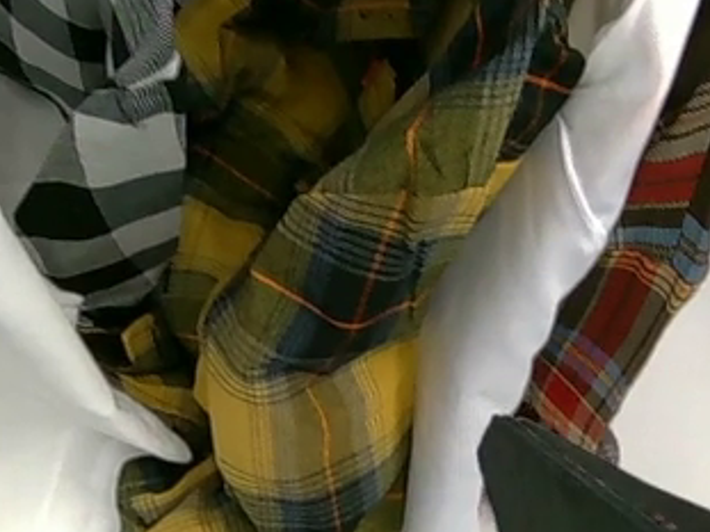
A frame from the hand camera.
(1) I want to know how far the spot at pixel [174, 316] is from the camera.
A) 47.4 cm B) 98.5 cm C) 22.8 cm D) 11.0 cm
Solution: A)
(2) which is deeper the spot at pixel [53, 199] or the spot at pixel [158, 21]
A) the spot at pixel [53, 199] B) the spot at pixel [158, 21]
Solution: A)
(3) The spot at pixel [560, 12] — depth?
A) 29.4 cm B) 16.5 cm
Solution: A)
